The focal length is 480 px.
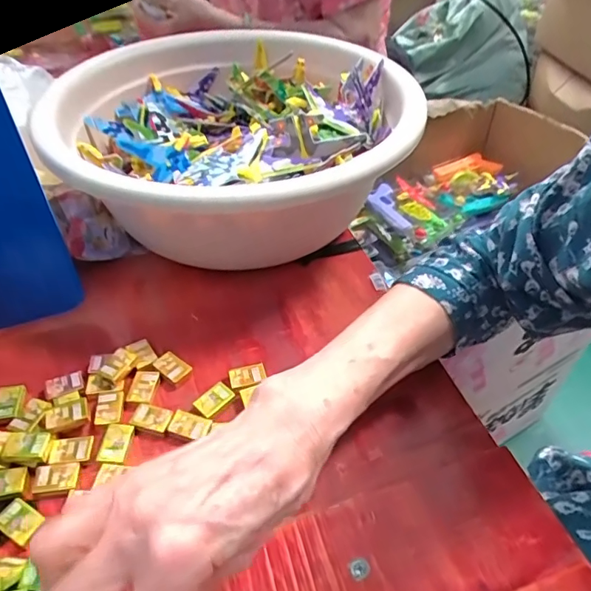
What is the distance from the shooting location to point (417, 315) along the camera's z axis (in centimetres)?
28.9

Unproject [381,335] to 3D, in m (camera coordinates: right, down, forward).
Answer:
(0.050, 0.023, 0.279)

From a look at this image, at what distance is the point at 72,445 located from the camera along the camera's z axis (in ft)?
0.979

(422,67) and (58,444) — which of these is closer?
(58,444)

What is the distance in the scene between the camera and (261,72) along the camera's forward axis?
518 millimetres

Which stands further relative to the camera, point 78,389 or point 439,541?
point 78,389

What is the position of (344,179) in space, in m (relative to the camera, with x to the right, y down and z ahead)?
(0.033, -0.077, 0.320)

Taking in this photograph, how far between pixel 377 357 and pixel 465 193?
66.6cm

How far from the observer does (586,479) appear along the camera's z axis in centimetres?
32.8

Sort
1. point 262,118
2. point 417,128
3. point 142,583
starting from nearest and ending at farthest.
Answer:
1. point 142,583
2. point 417,128
3. point 262,118

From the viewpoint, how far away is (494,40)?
222.6 centimetres

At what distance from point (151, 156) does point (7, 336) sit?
190 mm

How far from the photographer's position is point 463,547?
266mm

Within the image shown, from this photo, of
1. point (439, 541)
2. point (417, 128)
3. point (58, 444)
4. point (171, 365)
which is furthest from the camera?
point (417, 128)

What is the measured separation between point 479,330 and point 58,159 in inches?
12.30

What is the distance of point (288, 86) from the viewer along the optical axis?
20.10 inches

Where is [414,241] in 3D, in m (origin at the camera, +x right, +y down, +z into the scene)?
(0.188, -0.084, 0.751)

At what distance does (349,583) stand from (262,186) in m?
0.236

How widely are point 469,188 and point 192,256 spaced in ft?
2.098

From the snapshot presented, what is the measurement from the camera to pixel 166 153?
16.90 inches

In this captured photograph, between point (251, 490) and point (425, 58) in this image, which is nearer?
point (251, 490)

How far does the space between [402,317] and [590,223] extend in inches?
4.33

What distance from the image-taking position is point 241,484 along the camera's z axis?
204 millimetres
